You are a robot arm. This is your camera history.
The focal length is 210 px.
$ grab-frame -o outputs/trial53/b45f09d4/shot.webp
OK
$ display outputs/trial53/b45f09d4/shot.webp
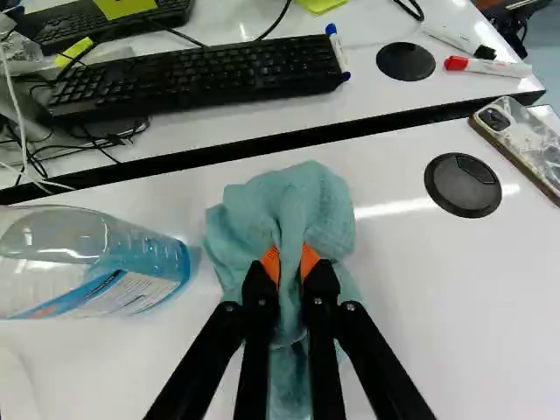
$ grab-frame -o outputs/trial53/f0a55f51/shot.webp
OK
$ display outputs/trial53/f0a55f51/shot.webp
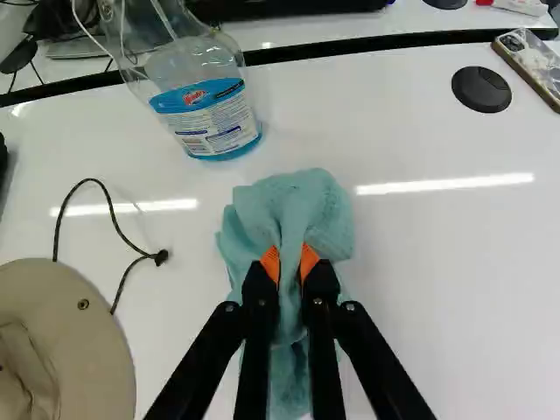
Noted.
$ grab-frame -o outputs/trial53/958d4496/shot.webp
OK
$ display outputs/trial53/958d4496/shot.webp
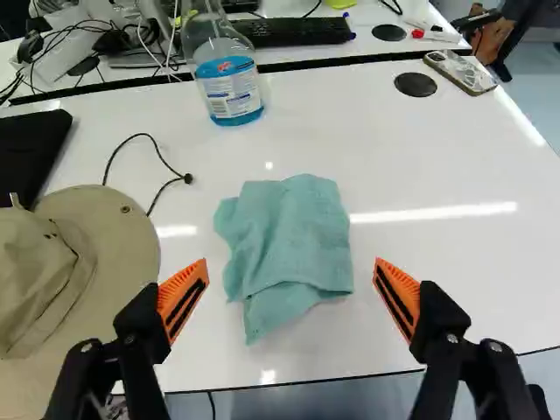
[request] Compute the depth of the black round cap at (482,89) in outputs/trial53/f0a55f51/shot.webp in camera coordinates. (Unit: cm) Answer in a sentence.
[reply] It's 30.6 cm away.
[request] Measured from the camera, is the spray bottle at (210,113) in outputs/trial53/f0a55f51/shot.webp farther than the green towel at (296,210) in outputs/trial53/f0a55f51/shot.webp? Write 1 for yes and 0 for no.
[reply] 1
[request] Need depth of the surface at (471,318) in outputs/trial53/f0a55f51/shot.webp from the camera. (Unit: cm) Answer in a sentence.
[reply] Its depth is about 22.9 cm.
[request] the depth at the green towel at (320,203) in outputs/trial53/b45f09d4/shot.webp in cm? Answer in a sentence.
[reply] It's roughly 16.9 cm from the lens.
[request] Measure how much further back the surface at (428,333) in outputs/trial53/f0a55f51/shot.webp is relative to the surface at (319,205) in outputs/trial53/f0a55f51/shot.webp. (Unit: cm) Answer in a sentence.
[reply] That's about 6.1 cm.
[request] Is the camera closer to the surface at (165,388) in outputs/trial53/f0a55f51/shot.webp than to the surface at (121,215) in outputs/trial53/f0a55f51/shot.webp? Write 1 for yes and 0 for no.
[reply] 1
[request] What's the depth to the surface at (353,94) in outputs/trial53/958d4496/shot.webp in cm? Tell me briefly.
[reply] Looks like 45.2 cm.
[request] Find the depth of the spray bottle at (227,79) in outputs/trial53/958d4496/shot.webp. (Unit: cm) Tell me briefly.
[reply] Approximately 34.5 cm.
